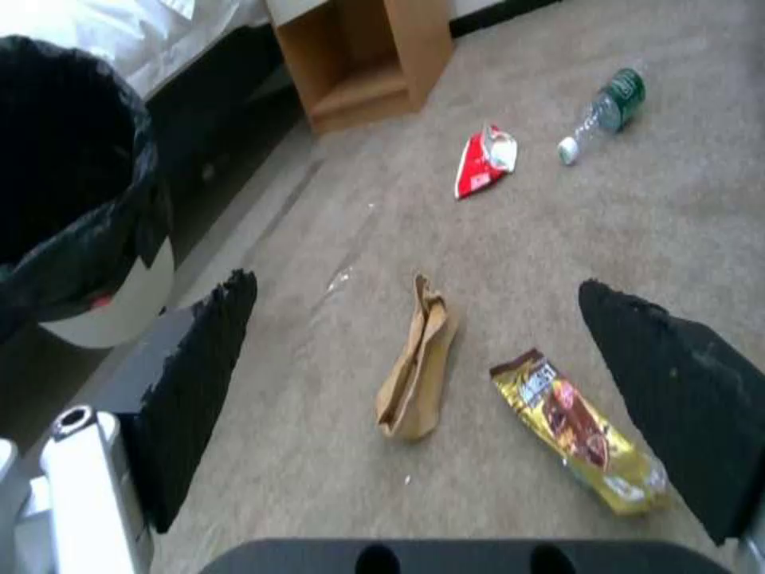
Do you know how wide the yellow wrapper is? Give it in m. About 0.061 m.
Which has more distance from the camera: the yellow wrapper or the paper bag? The paper bag.
